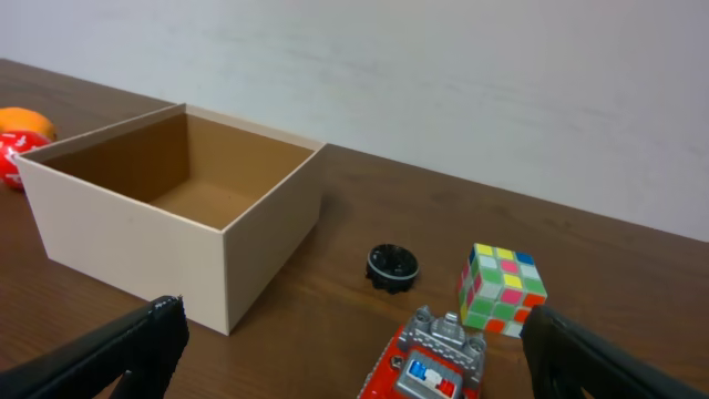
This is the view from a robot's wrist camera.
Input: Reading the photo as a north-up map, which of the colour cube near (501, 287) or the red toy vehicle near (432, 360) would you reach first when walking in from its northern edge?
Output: the colour cube
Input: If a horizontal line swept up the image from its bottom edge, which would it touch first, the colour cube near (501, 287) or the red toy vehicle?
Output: the red toy vehicle
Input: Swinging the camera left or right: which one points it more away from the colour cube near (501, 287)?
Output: left
